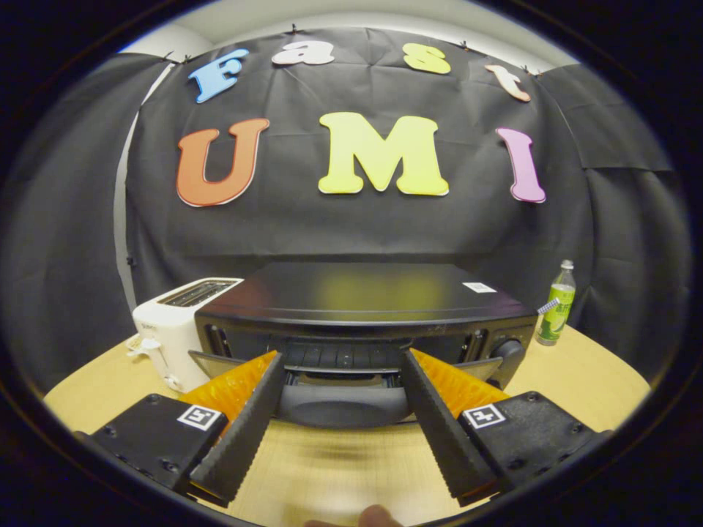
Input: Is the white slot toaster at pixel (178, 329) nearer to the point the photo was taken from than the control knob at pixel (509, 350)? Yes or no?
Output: no
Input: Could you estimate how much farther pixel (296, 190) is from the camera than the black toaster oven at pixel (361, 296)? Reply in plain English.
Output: With the black toaster oven at pixel (361, 296) set to zero depth, pixel (296, 190) sits at 33.4 cm.
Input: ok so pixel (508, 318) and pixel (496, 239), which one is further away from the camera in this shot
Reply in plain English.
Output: For pixel (508, 318) versus pixel (496, 239), the deeper object is pixel (496, 239).
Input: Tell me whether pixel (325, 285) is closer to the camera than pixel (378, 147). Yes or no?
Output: yes
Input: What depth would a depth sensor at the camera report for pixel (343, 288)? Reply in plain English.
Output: The distance from the camera to pixel (343, 288) is 24.8 cm.
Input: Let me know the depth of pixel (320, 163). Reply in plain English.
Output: The camera is separated from pixel (320, 163) by 55.6 cm.
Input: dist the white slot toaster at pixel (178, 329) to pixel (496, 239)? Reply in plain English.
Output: Taking depth into account, the white slot toaster at pixel (178, 329) and pixel (496, 239) are 72.6 cm apart.
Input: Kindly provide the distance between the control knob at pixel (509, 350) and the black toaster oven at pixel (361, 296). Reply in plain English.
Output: Straight-line distance, the control knob at pixel (509, 350) to the black toaster oven at pixel (361, 296): 15.1 cm.
